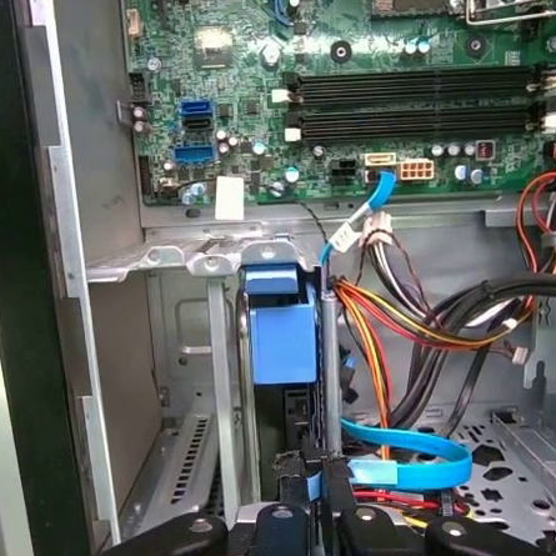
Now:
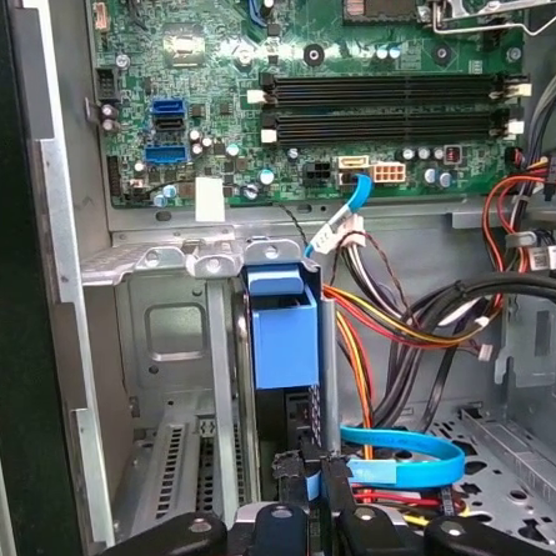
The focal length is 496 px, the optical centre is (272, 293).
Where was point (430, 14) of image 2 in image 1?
[463, 5]
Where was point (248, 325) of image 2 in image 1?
[247, 322]
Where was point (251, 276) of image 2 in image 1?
[249, 275]
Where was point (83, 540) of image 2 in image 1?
[87, 518]
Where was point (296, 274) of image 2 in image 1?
[293, 273]
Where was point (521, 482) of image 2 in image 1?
[547, 492]
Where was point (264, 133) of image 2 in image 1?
[288, 131]
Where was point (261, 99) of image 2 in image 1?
[286, 98]
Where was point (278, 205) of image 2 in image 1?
[300, 203]
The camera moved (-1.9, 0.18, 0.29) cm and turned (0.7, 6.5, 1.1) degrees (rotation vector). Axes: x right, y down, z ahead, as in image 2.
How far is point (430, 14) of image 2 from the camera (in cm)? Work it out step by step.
In image 1: (463, 5)
Lens distortion: small
Corrected for the turn = (463, 5) rotated by (-0.7, -6.5, -1.1) degrees = (395, 20)
Parallax in x = 395 - 430 = -35 px
Pixels from centre = 395 - 272 = 123 px
Depth = (focal length * move right - pixels from centre * move ahead) / parallax = (496 * (-1.9) - 123 * 0.29) / (-35) = (-942.4 - 35.67) / (-35) = -978.07 / (-35) = 27.9 cm
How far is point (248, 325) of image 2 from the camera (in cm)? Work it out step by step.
In image 1: (247, 322)
Lens distortion: small
Corrected for the turn = (247, 322) rotated by (-0.7, -6.5, -1.1) degrees = (191, 330)
Parallax in x = 191 - 248 = -57 px
Pixels from centre = 191 - 272 = -81 px
Depth = (focal length * move right - pixels from centre * move ahead) / parallax = (496 * (-1.9) - (-81) * 0.29) / (-57) = (-942.4 - (-23.49)) / (-57) = -918.91 / (-57) = 16.1 cm
